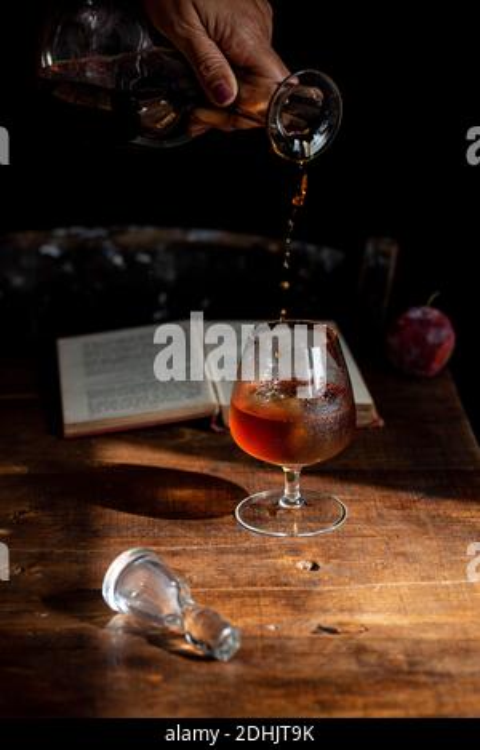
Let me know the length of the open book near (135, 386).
About 23.3 centimetres, I think.

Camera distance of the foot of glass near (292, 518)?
Roughly 110.1 centimetres from the viewpoint.

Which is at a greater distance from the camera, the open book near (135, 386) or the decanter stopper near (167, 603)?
The open book is the farther one.

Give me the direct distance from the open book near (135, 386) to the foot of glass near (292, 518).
Straight line: 23.5 centimetres.

